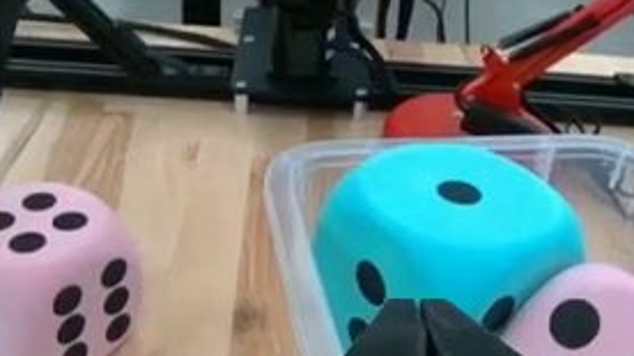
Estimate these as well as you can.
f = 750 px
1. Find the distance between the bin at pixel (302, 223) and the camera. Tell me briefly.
284 mm from the camera.
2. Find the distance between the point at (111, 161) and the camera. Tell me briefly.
589 mm from the camera.
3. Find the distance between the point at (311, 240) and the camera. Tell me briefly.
299 mm from the camera.
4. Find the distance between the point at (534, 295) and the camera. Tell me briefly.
259 mm from the camera.
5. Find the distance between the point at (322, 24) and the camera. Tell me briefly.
670 mm from the camera.
